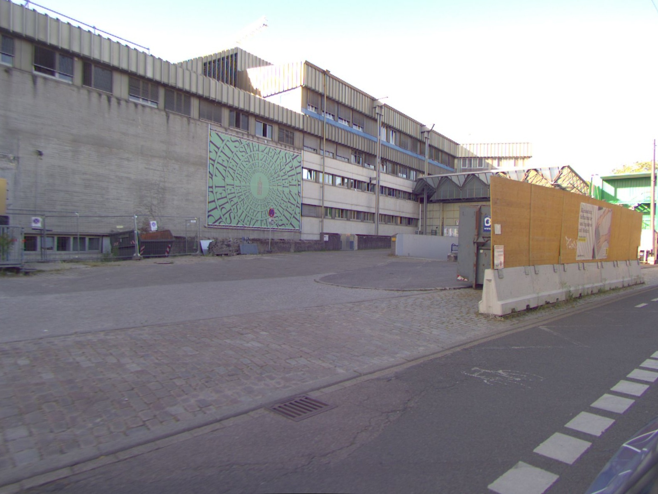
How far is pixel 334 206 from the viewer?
3830cm

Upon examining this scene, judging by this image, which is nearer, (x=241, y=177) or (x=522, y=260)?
(x=522, y=260)

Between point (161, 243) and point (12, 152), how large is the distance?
7884mm

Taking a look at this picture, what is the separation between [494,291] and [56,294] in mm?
9764

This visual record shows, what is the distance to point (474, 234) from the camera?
1351cm

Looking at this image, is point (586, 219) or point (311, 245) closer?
point (586, 219)

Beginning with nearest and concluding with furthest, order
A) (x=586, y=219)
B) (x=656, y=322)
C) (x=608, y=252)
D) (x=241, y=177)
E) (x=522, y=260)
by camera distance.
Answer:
(x=656, y=322), (x=522, y=260), (x=586, y=219), (x=608, y=252), (x=241, y=177)

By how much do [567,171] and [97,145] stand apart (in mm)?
41499

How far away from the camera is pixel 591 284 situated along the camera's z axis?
13326 mm

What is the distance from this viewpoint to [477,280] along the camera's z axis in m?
13.4

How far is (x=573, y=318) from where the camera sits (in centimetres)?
920

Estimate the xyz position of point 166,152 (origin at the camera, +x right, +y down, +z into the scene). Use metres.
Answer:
(-9.95, -5.58, 24.49)

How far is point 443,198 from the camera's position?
5931 cm

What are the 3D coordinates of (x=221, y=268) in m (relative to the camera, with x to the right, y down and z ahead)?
(-4.28, 0.83, 15.95)

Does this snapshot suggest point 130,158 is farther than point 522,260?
Yes

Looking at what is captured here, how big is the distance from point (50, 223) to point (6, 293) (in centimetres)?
1307

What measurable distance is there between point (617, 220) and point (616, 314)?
7.34 meters

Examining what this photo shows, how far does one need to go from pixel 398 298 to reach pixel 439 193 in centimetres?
4045

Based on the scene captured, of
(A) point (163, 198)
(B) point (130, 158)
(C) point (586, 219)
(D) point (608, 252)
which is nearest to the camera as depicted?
(C) point (586, 219)

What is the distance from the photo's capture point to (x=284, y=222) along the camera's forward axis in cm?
3279

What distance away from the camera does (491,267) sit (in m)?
9.26

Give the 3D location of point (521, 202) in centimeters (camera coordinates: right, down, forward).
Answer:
(462, -104, 1009)

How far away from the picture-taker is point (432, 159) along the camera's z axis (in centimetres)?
5593
